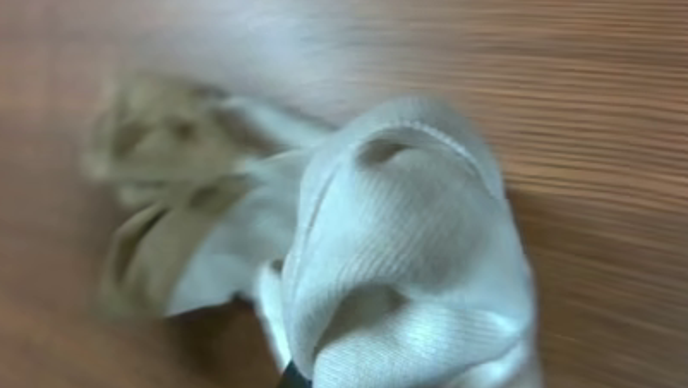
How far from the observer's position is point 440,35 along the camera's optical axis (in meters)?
0.226

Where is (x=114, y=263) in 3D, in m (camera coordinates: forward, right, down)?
(0.324, -0.133, 0.040)

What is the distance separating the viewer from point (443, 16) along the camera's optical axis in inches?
8.84

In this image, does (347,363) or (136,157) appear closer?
(347,363)

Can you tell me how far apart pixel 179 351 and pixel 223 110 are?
0.443ft

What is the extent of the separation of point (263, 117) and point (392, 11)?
80 mm

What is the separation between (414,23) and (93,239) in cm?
23.3

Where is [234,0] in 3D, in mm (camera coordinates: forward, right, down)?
(275, -55, -97)

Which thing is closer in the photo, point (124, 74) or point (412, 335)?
point (412, 335)

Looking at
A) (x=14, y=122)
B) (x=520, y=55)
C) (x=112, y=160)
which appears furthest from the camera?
(x=14, y=122)

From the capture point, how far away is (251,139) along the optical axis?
0.281 meters

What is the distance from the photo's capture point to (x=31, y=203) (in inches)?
14.41

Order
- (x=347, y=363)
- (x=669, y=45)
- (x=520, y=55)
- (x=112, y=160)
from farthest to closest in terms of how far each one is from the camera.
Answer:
(x=112, y=160), (x=520, y=55), (x=669, y=45), (x=347, y=363)

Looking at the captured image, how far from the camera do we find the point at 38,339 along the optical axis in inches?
14.69

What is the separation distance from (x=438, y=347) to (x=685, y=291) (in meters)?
0.148

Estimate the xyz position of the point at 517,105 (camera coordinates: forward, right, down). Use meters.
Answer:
(0.213, 0.067, -0.034)

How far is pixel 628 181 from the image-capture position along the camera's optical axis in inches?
7.76

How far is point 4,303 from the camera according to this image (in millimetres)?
389

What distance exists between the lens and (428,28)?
22.8 cm

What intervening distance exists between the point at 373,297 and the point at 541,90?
6.03 inches

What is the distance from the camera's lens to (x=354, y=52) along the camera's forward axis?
0.245 m

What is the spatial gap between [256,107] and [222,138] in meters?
0.032

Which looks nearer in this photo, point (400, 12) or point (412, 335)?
point (412, 335)
